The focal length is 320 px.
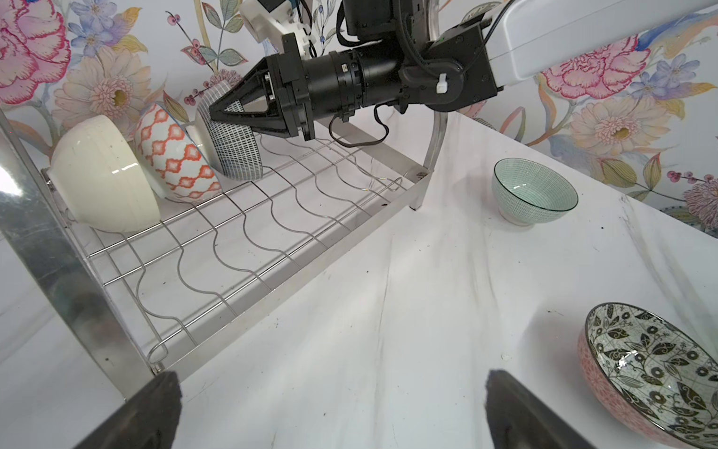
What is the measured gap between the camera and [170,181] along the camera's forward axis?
313 mm

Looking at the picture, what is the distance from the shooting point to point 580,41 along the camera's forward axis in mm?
246

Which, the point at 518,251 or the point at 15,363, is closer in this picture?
the point at 15,363

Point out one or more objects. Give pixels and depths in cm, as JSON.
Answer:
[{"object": "navy bowl", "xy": [238, 155], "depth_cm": 34.5}]

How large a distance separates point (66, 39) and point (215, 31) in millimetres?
209

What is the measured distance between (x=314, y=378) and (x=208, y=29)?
1.716 feet

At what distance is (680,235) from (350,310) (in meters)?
0.554

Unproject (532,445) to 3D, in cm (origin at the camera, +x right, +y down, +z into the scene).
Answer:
(4.0, 4.9, 8.1)

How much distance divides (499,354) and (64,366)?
0.413 m

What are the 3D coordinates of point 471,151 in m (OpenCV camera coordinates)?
(0.213, -0.132, 0.626)

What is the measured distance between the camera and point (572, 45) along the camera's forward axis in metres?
0.249

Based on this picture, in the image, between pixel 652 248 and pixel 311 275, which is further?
pixel 652 248

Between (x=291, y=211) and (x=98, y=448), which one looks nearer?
(x=98, y=448)

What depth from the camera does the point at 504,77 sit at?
0.891 feet

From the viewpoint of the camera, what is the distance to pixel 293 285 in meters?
0.301

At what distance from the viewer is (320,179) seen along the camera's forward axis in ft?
1.615

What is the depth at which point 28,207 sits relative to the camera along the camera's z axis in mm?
135

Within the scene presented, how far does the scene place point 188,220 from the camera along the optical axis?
39.3 cm
